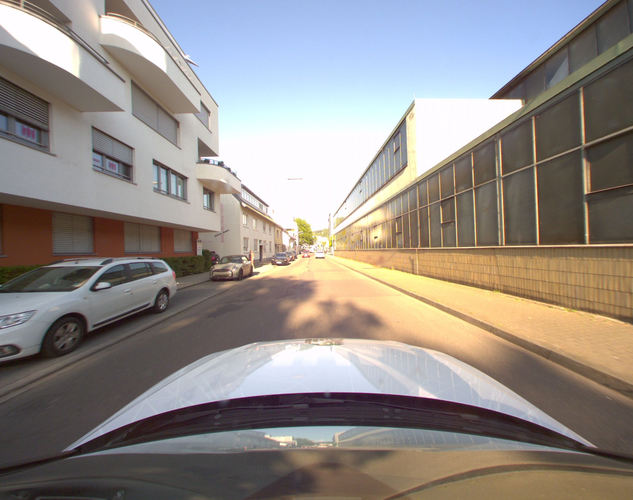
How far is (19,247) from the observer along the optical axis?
7.41 meters

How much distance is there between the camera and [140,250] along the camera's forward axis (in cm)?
1259

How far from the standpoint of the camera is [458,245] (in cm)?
870

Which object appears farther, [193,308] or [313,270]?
[313,270]

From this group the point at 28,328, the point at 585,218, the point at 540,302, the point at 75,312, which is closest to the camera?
the point at 28,328

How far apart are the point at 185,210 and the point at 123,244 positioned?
12.1 feet

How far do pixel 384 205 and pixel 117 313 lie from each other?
15228 millimetres

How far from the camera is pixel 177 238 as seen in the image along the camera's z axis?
52.4ft

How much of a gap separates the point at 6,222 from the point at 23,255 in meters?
1.07

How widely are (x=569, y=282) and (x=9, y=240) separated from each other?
14.8 m

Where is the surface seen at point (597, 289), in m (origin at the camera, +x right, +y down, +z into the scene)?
(5.17, 0.75, 4.44)

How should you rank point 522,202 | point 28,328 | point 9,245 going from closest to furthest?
1. point 28,328
2. point 522,202
3. point 9,245

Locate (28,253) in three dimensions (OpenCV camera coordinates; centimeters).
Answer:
(-947, 16, 766)

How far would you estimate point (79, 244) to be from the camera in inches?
369

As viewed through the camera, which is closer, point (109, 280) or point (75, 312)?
point (75, 312)

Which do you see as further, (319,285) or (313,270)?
(313,270)

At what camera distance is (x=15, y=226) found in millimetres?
7329

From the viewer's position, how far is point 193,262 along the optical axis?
16.2 m

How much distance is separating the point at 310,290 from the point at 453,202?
6276 millimetres

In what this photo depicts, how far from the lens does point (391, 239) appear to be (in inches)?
616

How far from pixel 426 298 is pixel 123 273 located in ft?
25.1

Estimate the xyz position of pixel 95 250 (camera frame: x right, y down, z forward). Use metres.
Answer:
(-9.45, 0.07, 9.94)

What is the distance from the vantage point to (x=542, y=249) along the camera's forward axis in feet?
17.8
